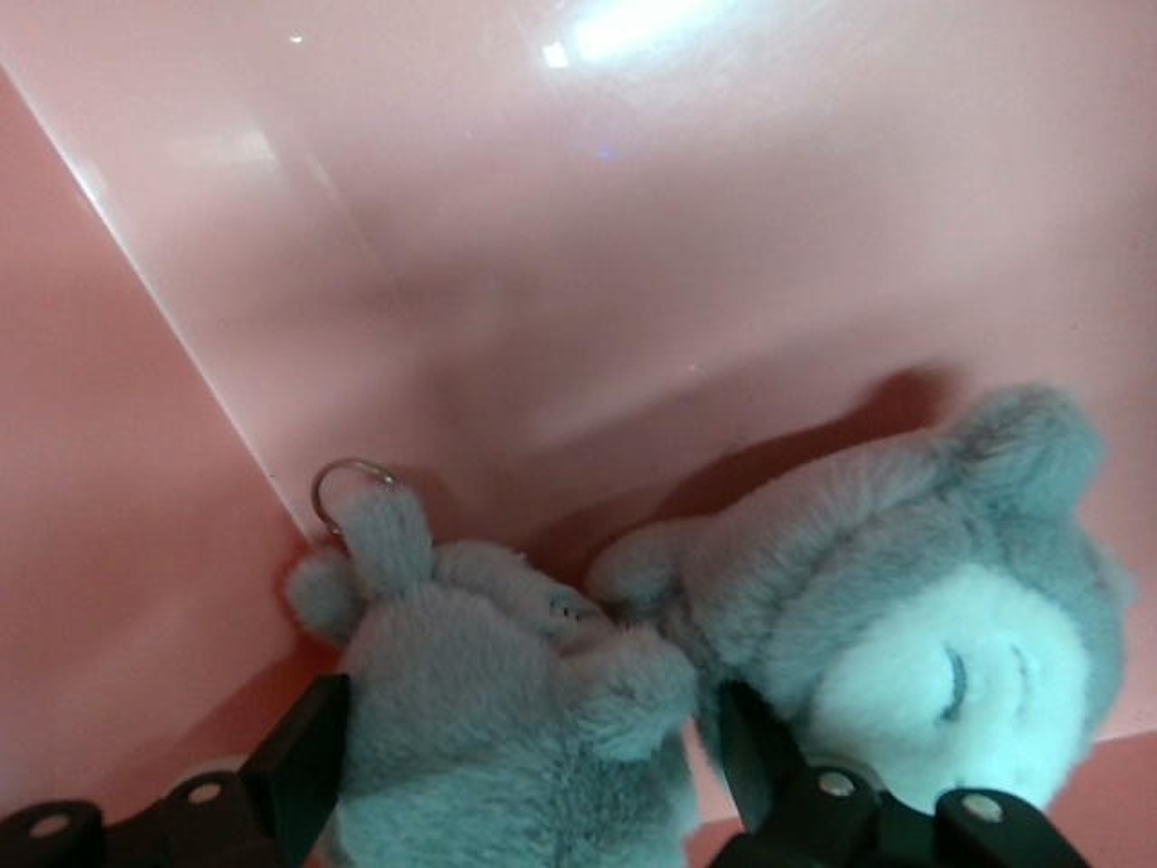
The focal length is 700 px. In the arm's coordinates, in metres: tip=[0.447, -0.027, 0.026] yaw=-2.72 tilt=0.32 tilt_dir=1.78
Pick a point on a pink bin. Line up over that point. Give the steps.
Pink bin: pixel (541, 216)
Where the gripper would land: (536, 691)
Error right in the picture ≈ 0.001 m
Error up in the picture ≈ 0.103 m
Picture right, in the arm's axes = (cos(yaw), sin(yaw)) = (cos(-2.72), sin(-2.72)) = (-0.912, -0.409)
Picture up, in the arm's axes = (-sin(yaw), cos(yaw)) = (0.409, -0.912)
Move = error right · picture right + error up · picture up = 0.001 · (-0.912, -0.409) + 0.103 · (0.409, -0.912) = (0.041, -0.094) m
Target = tip + move = (0.447, -0.027) + (0.041, -0.094) = (0.488, -0.121) m
Length of the move = √(0.041² + (-0.094)²) = 0.103 m
Lined up to begin with (within 0.02 m)? 0.103 ≥ 0.02, so no
